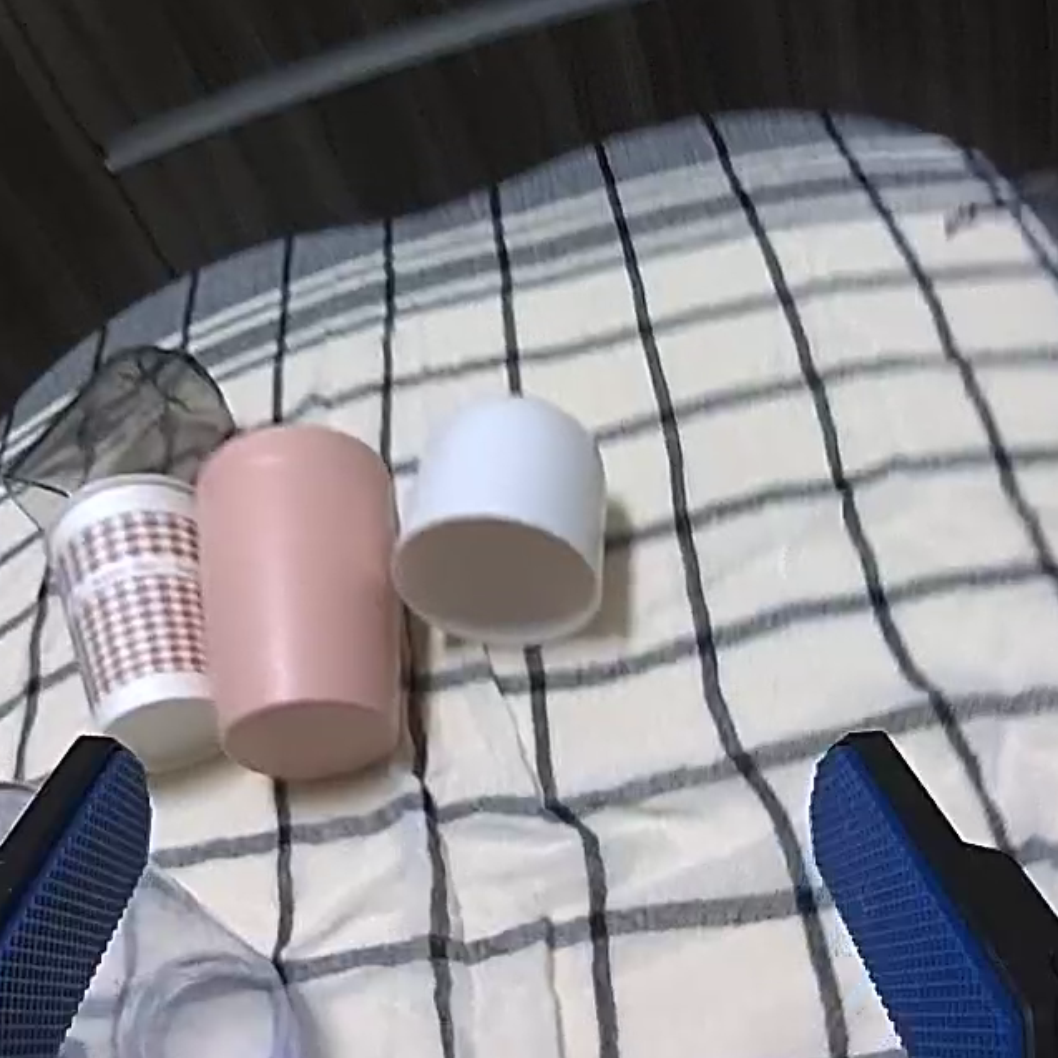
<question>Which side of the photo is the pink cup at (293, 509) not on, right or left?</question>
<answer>right</answer>
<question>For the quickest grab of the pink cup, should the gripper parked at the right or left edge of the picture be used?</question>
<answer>left</answer>
